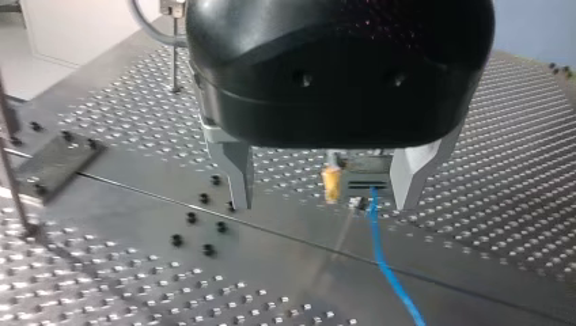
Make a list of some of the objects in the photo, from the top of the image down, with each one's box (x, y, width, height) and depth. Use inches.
metal plate: [23, 34, 553, 288], 24.1 in
metal plate: [15, 133, 90, 72], 16.1 in
metal plate: [0, 178, 566, 148], 13.8 in
black bolt: [34, 183, 14, 13], 15.1 in
black bolt: [171, 234, 12, 13], 14.6 in
black bolt: [202, 244, 14, 13], 14.7 in

